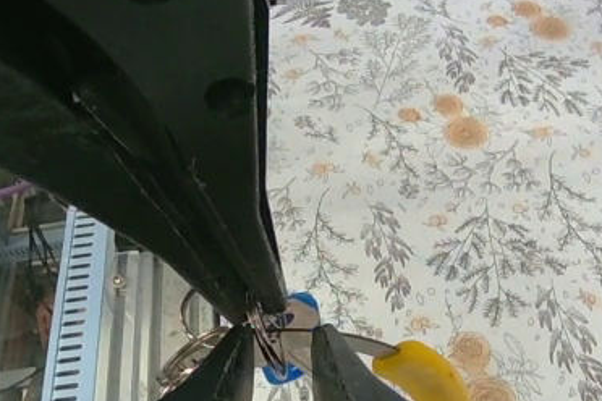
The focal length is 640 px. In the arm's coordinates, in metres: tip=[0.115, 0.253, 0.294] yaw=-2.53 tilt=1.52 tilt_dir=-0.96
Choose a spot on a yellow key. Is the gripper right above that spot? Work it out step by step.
Yellow key: at (416, 367)
Where the gripper would land: (284, 336)
Offset right in the picture ≈ 0.034 m
Offset up in the picture ≈ 0.009 m, ignoring height (the point only appears below the landing spot because of the viewpoint)
Picture right, in the arm's axes = (cos(yaw), sin(yaw)) = (cos(-2.53), sin(-2.53)) = (-0.819, -0.574)
Picture up, in the arm's axes = (-sin(yaw), cos(yaw)) = (0.574, -0.819)
Move = offset right * picture right + offset up * picture up = 0.034 * (-0.819, -0.574) + 0.009 * (0.574, -0.819) = (-0.023, -0.027) m
Target = tip + move = (0.115, 0.253) + (-0.023, -0.027) = (0.092, 0.226) m
Length of the move = sqrt((-0.023)^2 + (-0.027)^2) = 0.035 m
Lined up (within 0.02 m)? 0.035 >= 0.02, so no
